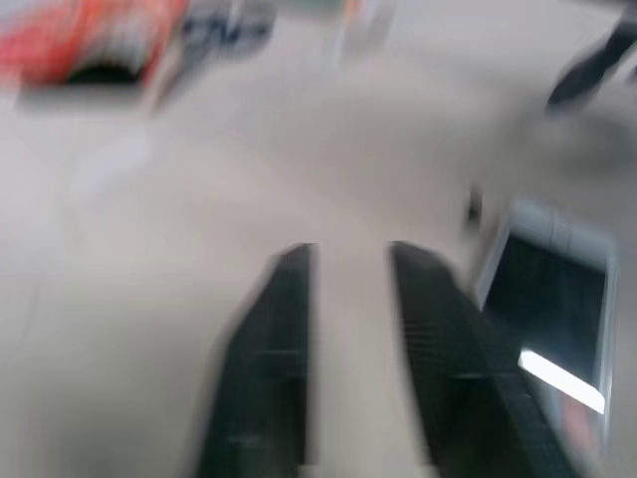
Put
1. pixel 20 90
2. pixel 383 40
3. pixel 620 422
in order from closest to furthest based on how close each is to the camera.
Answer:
pixel 620 422
pixel 20 90
pixel 383 40

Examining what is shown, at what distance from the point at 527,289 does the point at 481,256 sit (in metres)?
0.025

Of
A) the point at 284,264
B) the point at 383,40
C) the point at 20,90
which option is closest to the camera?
the point at 284,264

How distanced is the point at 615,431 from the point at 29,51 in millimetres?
392

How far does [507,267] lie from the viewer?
19.0cm

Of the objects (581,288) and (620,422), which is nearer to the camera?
(620,422)

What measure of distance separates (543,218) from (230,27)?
30.7 centimetres

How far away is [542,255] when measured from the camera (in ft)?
0.646

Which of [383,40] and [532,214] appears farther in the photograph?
[383,40]

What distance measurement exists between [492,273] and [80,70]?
0.291m

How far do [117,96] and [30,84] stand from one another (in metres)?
0.057

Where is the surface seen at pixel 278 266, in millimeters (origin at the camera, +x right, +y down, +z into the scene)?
(-9, 6, 86)

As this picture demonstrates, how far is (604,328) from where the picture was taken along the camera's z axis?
17.0 cm

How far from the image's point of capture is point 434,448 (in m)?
0.071

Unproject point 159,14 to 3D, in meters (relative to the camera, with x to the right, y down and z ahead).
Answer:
(-0.133, -0.190, 0.326)

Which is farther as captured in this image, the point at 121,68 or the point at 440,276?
the point at 121,68

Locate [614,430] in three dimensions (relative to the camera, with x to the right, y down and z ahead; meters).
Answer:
(0.107, 0.069, 0.140)

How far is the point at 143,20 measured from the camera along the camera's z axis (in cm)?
31.6

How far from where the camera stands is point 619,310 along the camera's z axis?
0.581 ft

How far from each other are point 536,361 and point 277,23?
1.202 ft

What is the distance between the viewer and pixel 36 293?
0.519 ft

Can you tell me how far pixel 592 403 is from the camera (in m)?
0.146

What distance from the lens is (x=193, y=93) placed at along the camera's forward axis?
0.920 feet
